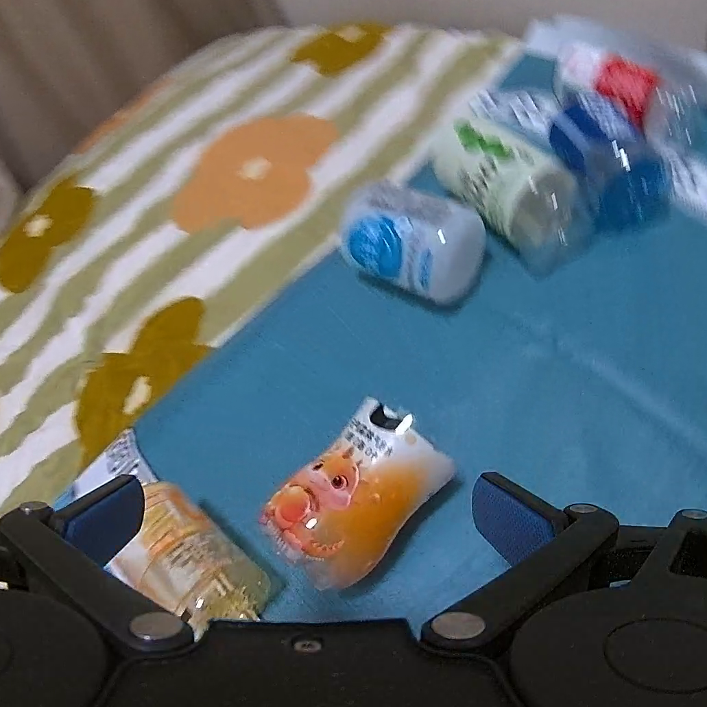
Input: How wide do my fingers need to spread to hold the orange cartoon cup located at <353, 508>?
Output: about 5.1 cm
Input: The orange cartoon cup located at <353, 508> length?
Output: about 7.9 cm
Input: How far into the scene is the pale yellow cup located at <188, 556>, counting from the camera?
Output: about 22.8 cm
